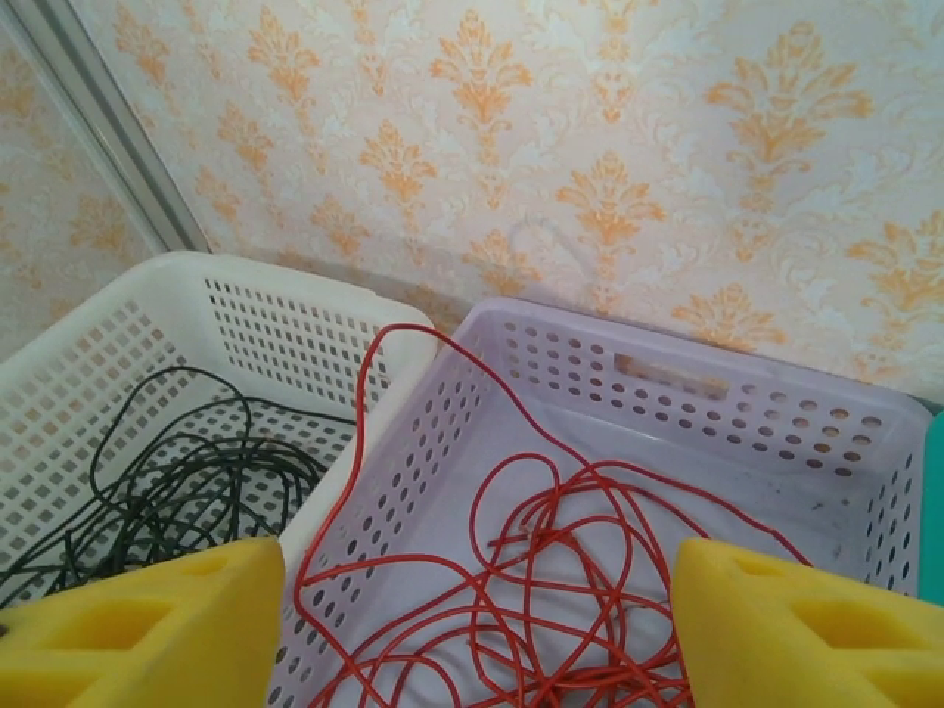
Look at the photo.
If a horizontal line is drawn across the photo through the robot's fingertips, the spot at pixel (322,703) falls below it.
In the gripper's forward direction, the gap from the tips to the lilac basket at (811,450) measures 200 millimeters.
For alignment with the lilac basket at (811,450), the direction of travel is right.
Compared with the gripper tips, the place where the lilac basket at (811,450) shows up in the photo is higher.
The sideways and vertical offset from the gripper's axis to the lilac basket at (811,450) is 190 millimeters to the right and 122 millimeters down.
